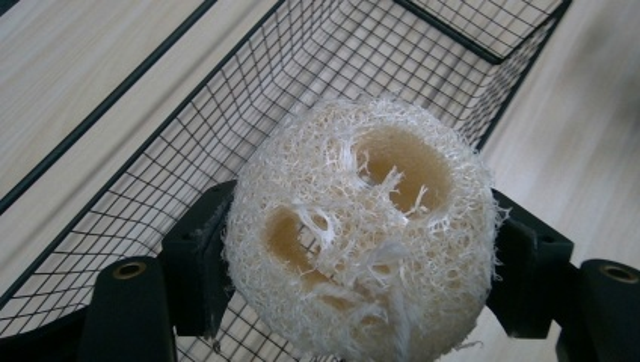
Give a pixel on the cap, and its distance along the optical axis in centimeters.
no cap visible

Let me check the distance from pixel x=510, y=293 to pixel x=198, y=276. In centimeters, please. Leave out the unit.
7.0

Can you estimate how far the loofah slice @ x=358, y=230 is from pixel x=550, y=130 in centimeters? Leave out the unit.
28.4

